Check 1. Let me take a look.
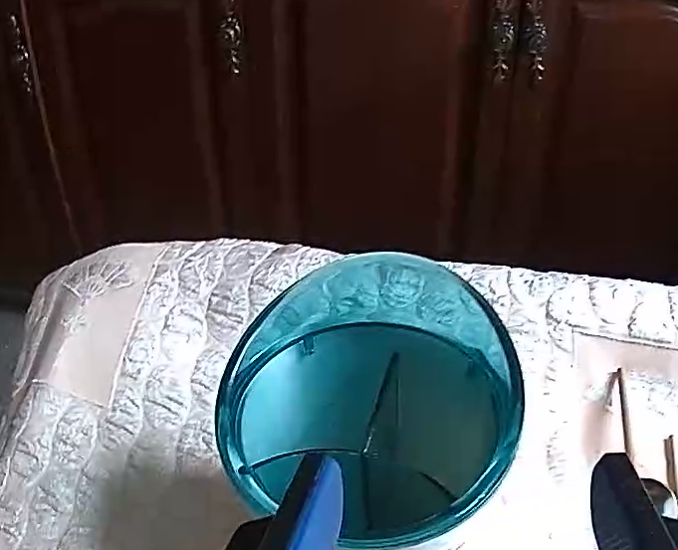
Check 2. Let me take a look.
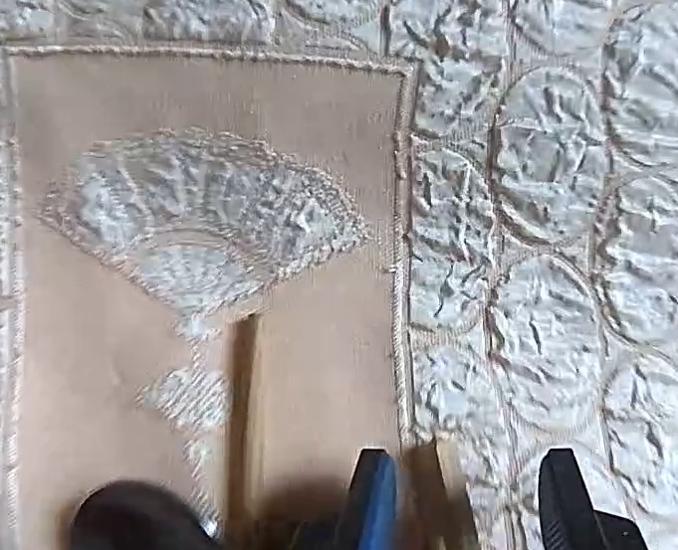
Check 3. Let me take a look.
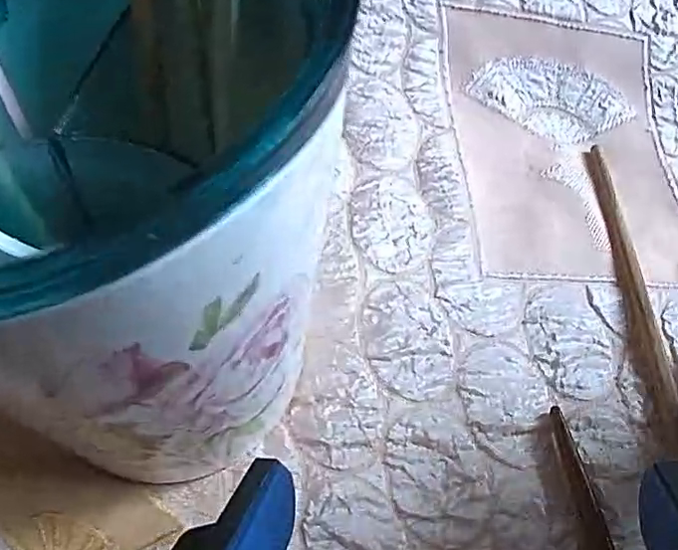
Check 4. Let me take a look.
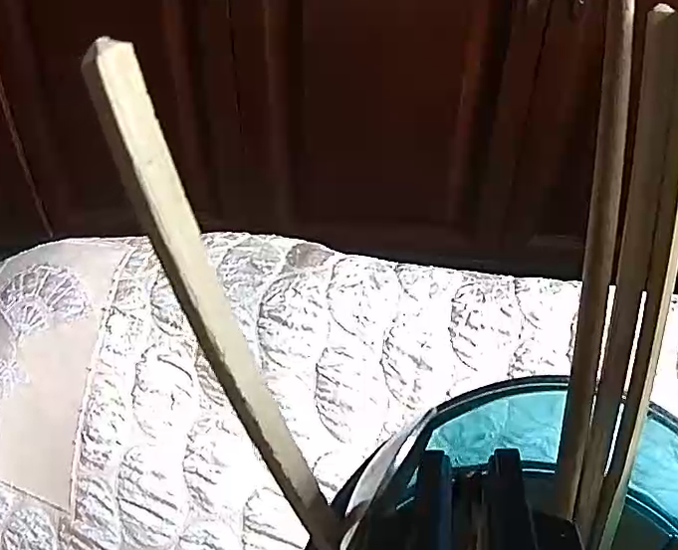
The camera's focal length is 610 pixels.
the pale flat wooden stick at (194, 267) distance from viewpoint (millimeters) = 85
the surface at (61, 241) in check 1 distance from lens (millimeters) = 1154
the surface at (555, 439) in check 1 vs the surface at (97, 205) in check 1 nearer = surface at (555, 439) in check 1
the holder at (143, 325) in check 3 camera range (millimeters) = 90
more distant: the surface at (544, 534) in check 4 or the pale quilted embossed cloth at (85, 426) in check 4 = pale quilted embossed cloth at (85, 426) in check 4
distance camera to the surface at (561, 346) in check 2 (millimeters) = 139
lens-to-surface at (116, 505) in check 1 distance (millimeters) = 320
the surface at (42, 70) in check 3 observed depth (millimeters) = 139
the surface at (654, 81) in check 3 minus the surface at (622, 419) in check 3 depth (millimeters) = 74
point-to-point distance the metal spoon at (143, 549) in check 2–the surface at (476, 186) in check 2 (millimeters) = 109
